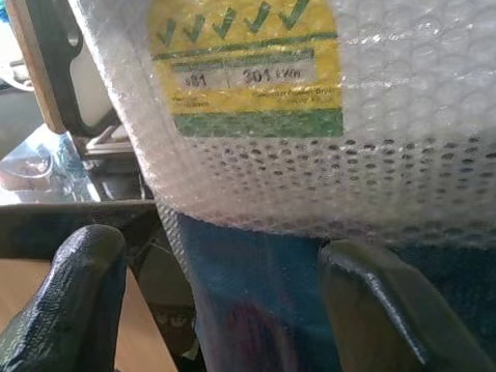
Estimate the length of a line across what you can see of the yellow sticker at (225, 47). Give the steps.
Actual size ≈ 7.9 cm
Edge pixels: (150, 47), (338, 47)
Size in pixels = 338 − 150 = 188 px
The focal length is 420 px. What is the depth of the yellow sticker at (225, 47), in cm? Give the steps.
Distance = focal length × actual size / size in pixels = 420 × 7.9 / 188 = 17.6 cm
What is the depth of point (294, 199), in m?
0.22
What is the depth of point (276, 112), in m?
0.18
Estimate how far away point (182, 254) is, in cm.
37.8
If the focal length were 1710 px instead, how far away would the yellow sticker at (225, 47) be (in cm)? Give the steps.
Distance = focal length × actual size / size in pixels = 1710 × 7.9 / 188 = 71.9 cm
